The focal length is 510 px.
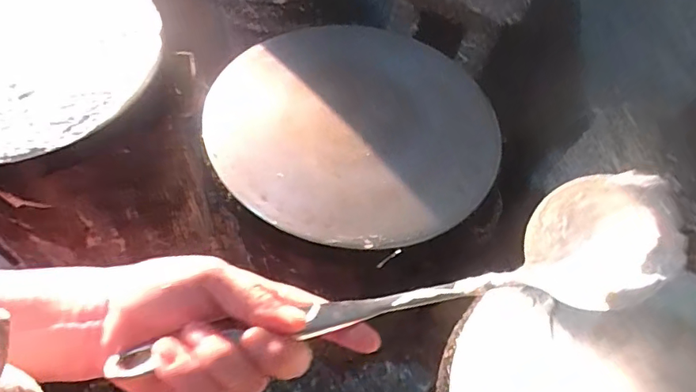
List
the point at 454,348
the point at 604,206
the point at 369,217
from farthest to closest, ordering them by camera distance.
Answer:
the point at 369,217
the point at 454,348
the point at 604,206

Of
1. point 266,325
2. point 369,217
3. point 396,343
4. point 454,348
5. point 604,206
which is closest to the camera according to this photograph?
point 266,325

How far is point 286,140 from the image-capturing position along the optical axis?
64.6 cm

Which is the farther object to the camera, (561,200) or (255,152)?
(255,152)

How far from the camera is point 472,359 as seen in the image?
0.52 meters

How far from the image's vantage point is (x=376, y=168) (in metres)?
0.64

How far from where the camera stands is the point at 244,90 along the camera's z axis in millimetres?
686

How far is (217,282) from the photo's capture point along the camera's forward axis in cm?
28.2

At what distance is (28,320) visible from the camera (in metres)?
0.28

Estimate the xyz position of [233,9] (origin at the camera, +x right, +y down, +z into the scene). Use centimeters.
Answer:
(-22.6, -36.9, 101.5)

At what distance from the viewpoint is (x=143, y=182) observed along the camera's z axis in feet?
2.50

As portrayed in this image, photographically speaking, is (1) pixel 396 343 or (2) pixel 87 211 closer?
(2) pixel 87 211

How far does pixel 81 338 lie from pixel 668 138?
2.994 ft

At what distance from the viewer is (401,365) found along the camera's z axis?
97.2 cm

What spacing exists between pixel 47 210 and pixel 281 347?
59.4cm

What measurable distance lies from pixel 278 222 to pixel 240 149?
112 mm

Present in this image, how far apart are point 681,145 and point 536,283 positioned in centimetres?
65.9

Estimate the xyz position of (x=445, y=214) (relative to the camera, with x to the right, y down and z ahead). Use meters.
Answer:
(0.117, 0.022, 0.612)

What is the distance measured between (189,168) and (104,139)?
0.28m

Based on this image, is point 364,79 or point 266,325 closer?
point 266,325

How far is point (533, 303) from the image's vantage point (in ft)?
1.80

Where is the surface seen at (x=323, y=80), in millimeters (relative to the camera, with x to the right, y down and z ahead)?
(-34, -157, 694)

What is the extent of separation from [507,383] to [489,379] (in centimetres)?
1.7
